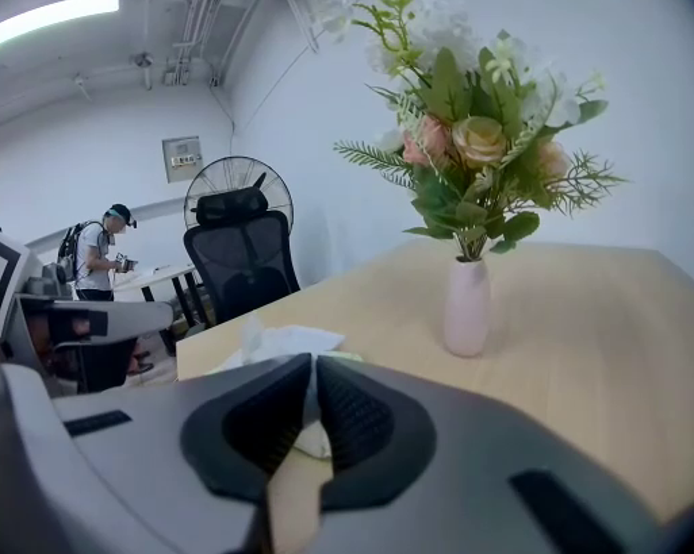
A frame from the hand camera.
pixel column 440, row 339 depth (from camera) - 288 mm.
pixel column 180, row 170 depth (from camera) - 1717 mm.
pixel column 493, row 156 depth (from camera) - 107 mm.
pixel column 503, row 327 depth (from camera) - 277 mm.
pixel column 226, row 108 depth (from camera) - 1850 mm.
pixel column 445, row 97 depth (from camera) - 96 mm.
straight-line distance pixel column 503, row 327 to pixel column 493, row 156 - 271 mm.
